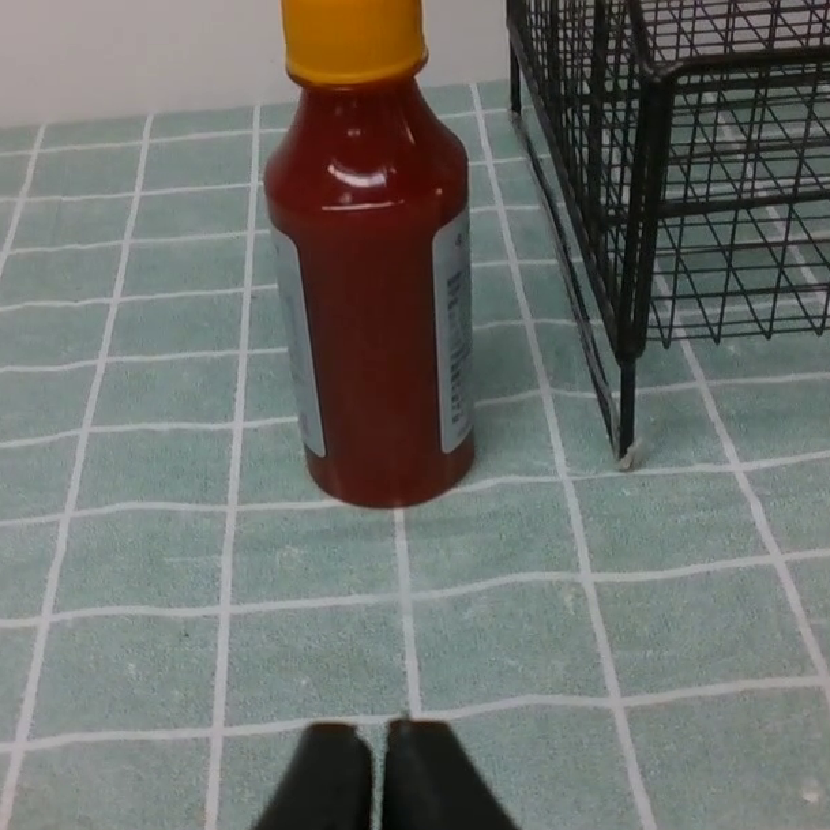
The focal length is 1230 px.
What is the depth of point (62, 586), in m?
0.350
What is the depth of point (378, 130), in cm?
29.0
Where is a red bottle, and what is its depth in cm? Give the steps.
Pixel: (370, 288)
Endpoints: (276, 255), (469, 251)
Span in pixels = √((469 − 276)² + (255 − 251)²) = 193 px
True span ≈ 5.0 cm
Distance from the camera = focal length × true span ÷ span in pixels = 1230 × 5.0 ÷ 193 = 31.9 cm
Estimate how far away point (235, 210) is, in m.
0.498
